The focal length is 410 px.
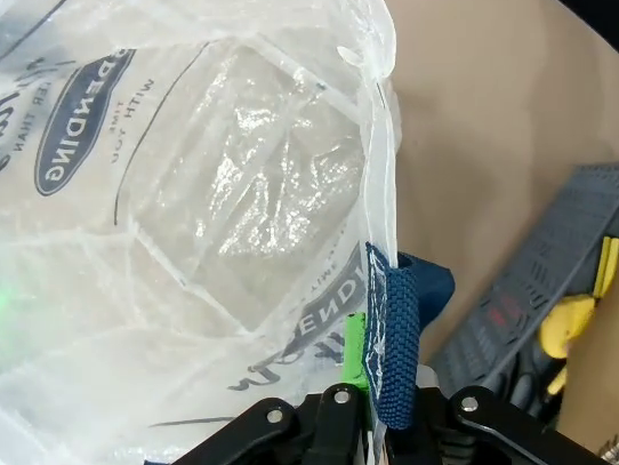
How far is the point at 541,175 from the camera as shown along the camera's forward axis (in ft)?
1.15

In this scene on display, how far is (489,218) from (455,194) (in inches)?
1.60

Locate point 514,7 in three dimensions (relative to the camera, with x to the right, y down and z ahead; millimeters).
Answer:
(193, -219, 324)

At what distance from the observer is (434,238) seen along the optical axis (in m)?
0.37

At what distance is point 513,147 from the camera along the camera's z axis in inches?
13.75

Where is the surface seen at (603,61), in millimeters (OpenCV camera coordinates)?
(292, -176, 317)

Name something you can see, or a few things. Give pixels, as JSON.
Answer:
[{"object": "grey mesh basket", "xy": [559, 240]}]

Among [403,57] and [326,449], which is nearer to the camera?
[326,449]

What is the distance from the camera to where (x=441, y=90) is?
1.151 ft

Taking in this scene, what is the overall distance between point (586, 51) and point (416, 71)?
181mm

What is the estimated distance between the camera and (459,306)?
381 mm

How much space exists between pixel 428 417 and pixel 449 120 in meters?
0.32

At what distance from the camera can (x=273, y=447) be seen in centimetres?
8.9

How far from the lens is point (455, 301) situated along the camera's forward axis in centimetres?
38.1

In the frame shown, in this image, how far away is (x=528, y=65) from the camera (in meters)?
0.33

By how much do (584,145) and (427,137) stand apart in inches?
6.34

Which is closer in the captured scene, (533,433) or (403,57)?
(533,433)
